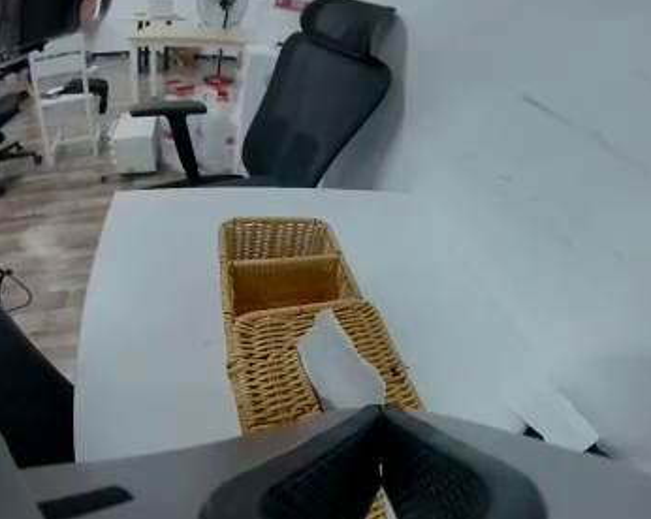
(1) Report the depth value at the box seen at (279,378).
Solution: around 19.7cm
(2) From the camera's point of view, is point (352,4) more than 110cm away?
Solution: no
(3) Judging by depth only, is point (207,91) nearer to the viewer than point (367,108)?
Solution: no
(4) Let me know the depth of point (539,279).
Solution: around 35.5cm
(5) which one is more distant point (224,100) or point (305,307)
Solution: point (224,100)
